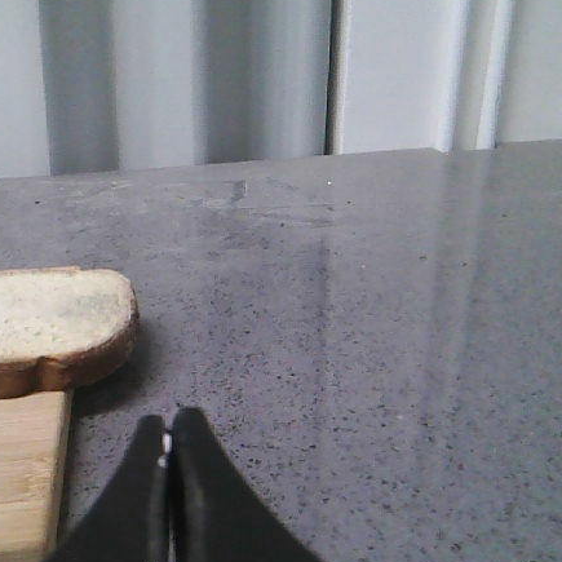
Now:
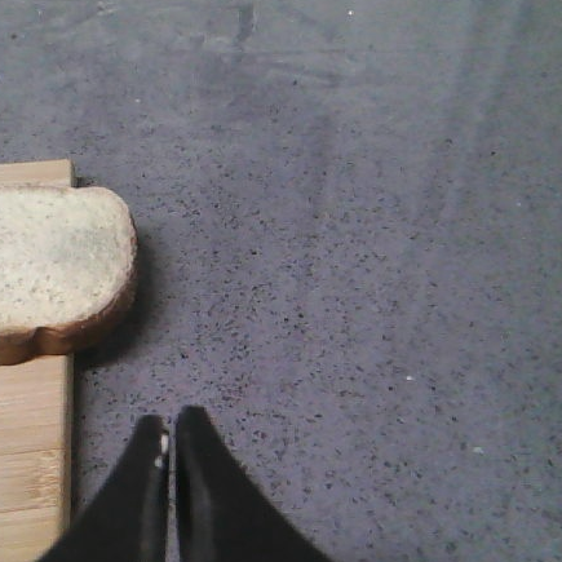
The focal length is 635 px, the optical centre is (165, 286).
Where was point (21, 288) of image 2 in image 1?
[26, 333]
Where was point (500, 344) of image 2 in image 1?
[488, 391]
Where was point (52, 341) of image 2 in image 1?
[52, 374]
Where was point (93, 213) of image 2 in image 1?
[97, 286]
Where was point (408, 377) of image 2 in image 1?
[400, 417]
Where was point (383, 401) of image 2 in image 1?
[376, 434]
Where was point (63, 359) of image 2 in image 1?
[62, 394]
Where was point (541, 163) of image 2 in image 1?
[510, 270]
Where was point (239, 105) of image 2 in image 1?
[233, 239]
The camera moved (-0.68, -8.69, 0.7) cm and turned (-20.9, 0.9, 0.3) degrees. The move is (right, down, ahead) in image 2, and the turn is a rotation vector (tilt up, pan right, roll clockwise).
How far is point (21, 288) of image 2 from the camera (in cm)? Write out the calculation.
Same point in image 1: (26, 333)
Lens distortion: small
Without the rotation = (26, 333) rotated by (20.9, -0.9, -0.3) degrees = (9, 96)
Shift in y = 96 − 288 = -192 px
Pixels from centre = 96 − 286 = -190 px
Depth = (focal length × move down − pixels from centre × move ahead) ÷ shift = (635 × (-8.69) − (-190) × 0.7) ÷ (-192) = (-5518.15 − (-133)) ÷ (-192) = -5385.15 ÷ (-192) = 28.0 cm
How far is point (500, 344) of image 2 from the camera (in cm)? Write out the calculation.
Same point in image 1: (488, 391)
Lens distortion: small
Without the rotation = (488, 391) rotated by (20.9, -0.9, -0.3) degrees = (478, 155)
Shift in y = 155 − 344 = -189 px
Pixels from centre = 155 − 286 = -131 px
Depth = (focal length × move down − pixels from centre × move ahead) ÷ shift = (635 × (-8.69) − (-131) × 0.7) ÷ (-189) = (-5518.15 − (-91.7)) ÷ (-189) = -5426.45 ÷ (-189) = 28.7 cm
